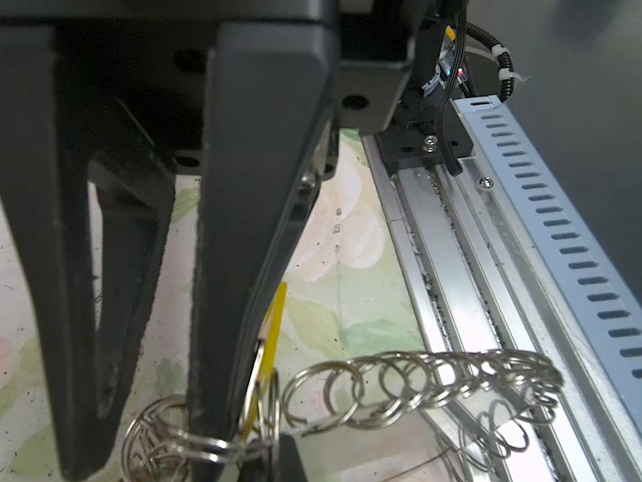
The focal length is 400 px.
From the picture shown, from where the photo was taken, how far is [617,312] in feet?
0.878

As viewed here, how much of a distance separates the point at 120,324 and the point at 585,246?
0.983 ft

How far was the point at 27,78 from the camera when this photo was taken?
62mm

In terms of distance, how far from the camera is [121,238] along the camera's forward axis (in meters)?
0.105

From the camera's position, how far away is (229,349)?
0.229 feet

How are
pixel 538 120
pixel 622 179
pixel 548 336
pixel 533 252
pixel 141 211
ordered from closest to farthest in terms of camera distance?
pixel 141 211, pixel 548 336, pixel 533 252, pixel 622 179, pixel 538 120

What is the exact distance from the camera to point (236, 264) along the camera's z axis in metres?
0.068

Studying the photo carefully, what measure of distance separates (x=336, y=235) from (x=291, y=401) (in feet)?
0.378

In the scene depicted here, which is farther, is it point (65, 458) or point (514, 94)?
point (514, 94)

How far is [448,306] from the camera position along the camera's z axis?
27.0 centimetres

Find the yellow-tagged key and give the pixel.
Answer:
(274, 322)

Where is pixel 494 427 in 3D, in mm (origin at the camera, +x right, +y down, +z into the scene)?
(90, 92, 230)

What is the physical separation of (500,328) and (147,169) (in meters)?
0.236

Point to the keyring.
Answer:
[409, 384]

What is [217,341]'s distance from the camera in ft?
0.227

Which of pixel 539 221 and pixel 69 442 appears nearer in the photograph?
pixel 69 442

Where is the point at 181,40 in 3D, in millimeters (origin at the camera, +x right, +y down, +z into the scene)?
(-25, -33, 68)

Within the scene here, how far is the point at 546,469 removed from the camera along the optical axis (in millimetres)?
220

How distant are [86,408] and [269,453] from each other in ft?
0.124
